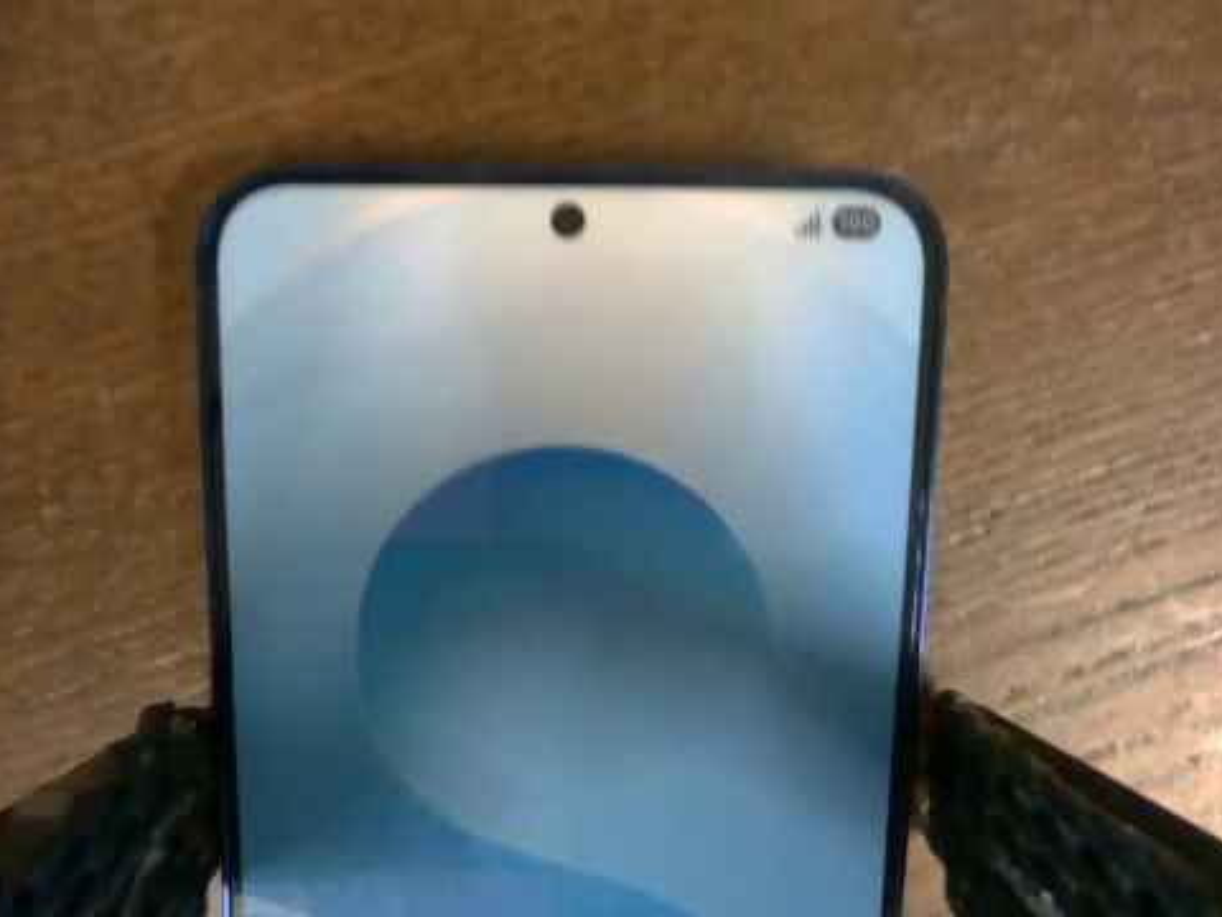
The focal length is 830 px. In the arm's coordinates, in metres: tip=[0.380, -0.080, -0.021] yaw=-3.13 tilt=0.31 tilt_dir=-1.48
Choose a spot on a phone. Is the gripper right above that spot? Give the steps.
Phone: at (571, 561)
Going straight down, the gripper lands at: (575, 753)
Offset right in the image ≈ -0.001 m
Offset up in the image ≈ 0.025 m
Image right, in the arm's axes = (cos(yaw), sin(yaw)) = (cos(-3.13), sin(-3.13)) = (-1.000, -0.012)
Image up, in the arm's axes = (-sin(yaw), cos(yaw)) = (0.012, -1.000)
Move = offset right × image right + offset up × image up = -0.001 × (-1.000, -0.012) + 0.025 × (0.012, -1.000) = (0.001, -0.025) m
Goal = tip + move = (0.380, -0.080) + (0.001, -0.025) = (0.381, -0.105) m
Length of the move = √(0.001² + (-0.025)²) = 0.025 m
Lined up (within 0.02 m)? 0.025 ≥ 0.02, so no
